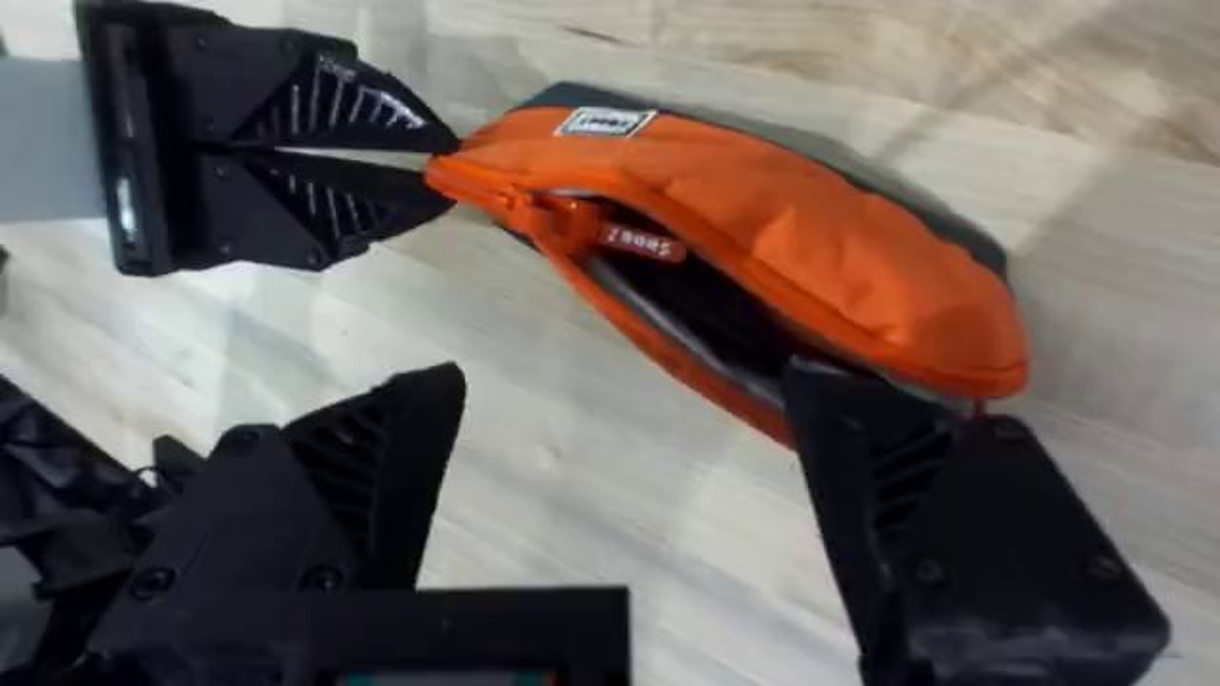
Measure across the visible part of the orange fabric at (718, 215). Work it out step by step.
Actual size ≈ 21.0 cm
Opposite edges: (485, 127), (1020, 329)
Size in pixels = √((1020 − 485)² + (329 − 127)²) = 572 px
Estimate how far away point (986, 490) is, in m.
0.121
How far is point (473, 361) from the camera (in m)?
0.393
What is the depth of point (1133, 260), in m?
0.231
